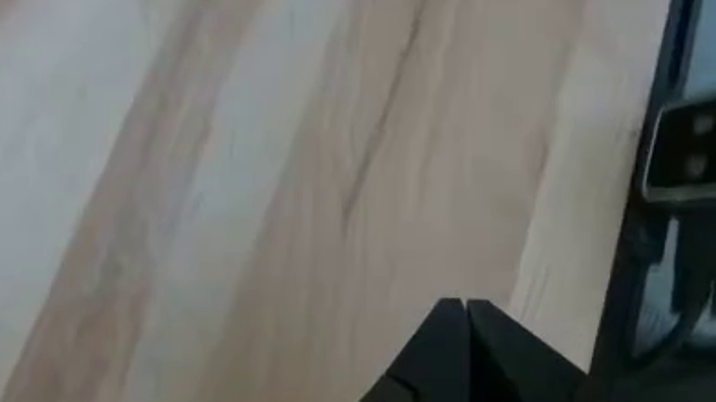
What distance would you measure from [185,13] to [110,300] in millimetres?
88

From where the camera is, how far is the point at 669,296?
0.23 metres

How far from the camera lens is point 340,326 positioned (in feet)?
0.62

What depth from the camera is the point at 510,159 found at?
0.22 m

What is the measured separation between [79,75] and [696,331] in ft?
0.74

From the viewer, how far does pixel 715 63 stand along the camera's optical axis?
27.3cm

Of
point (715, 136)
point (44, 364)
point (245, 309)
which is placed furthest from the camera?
point (715, 136)

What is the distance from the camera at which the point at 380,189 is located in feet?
0.66

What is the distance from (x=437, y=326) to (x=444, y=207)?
0.396ft

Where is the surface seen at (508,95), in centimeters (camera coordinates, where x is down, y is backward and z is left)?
(-4.1, -22.7, -5.9)

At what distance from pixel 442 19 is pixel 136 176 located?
121 mm

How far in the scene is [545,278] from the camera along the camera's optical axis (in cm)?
22.2

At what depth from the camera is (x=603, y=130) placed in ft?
0.80

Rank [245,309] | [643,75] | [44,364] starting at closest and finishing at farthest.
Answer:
1. [44,364]
2. [245,309]
3. [643,75]

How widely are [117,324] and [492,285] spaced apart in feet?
0.41

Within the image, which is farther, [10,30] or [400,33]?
[400,33]

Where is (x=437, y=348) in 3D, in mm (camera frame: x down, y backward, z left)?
(21, -83, -11)

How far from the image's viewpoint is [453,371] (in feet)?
0.24

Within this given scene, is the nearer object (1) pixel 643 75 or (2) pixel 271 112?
(2) pixel 271 112

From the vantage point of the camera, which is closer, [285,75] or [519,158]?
[285,75]

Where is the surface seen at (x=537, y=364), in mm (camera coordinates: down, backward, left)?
(22, -76, -24)

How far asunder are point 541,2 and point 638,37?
5.4cm

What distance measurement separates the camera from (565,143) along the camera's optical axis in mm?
234
